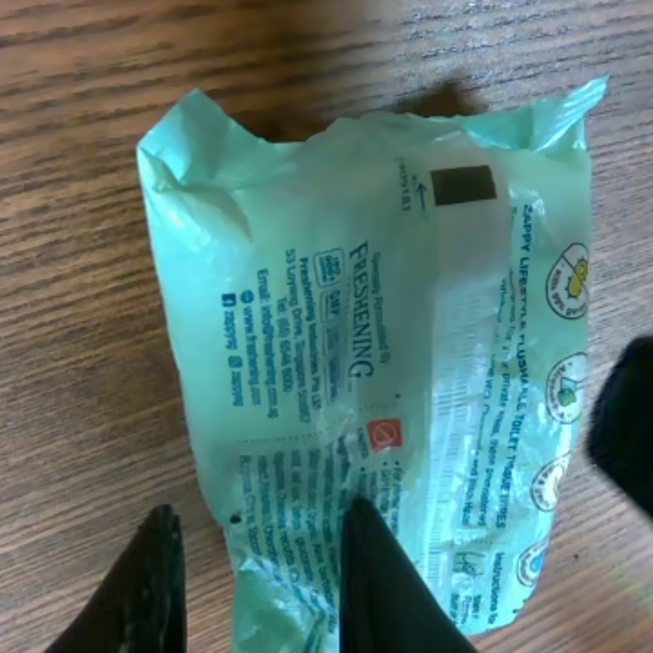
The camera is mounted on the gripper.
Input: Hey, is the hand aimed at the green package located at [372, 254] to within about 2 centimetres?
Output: no
